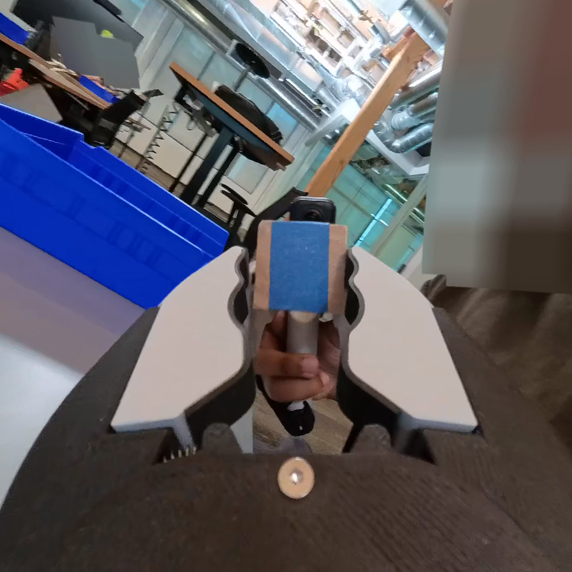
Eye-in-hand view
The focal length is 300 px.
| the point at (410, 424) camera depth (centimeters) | 6 |
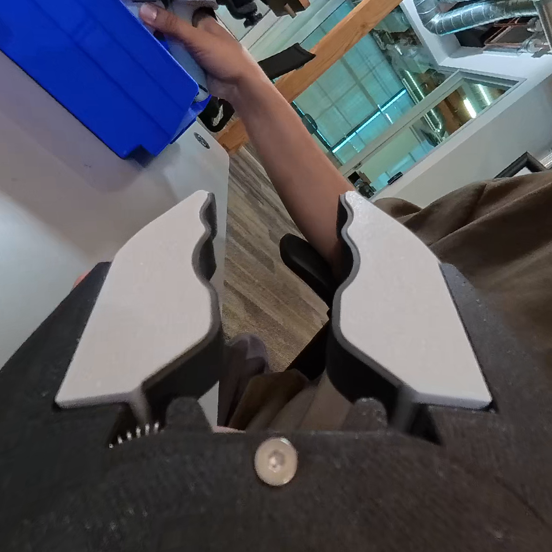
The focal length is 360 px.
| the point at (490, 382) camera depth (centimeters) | 7 |
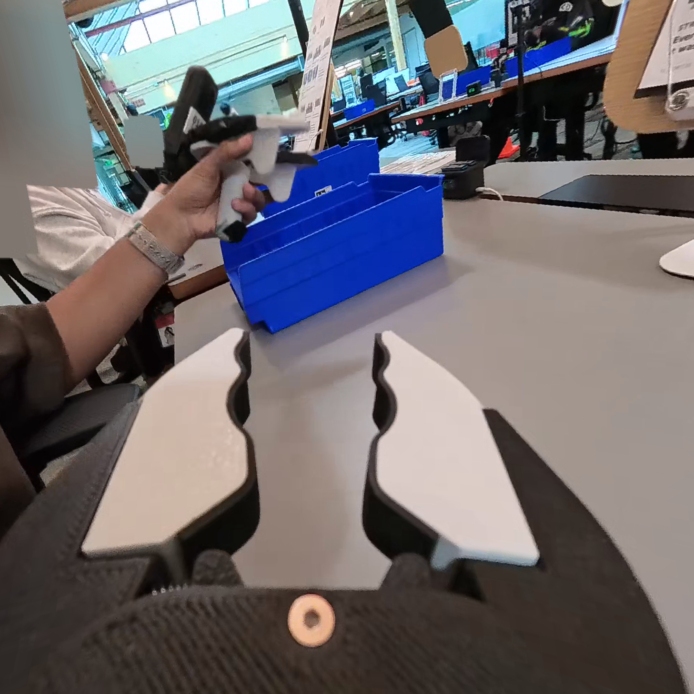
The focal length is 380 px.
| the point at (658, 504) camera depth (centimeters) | 21 |
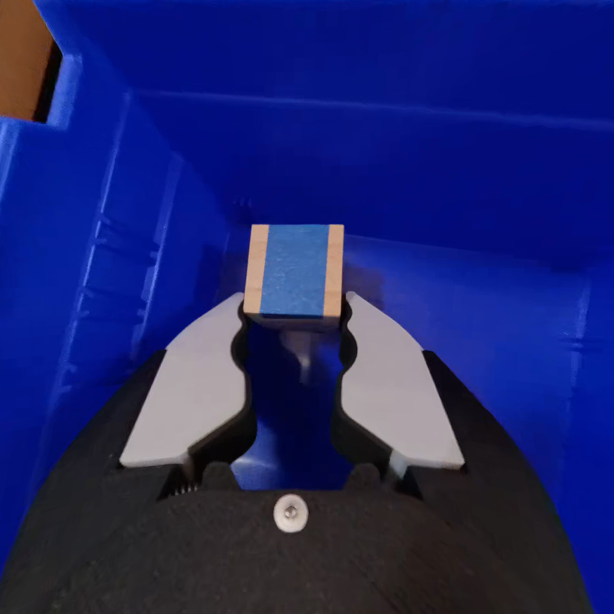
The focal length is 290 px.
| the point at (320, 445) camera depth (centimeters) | 14 |
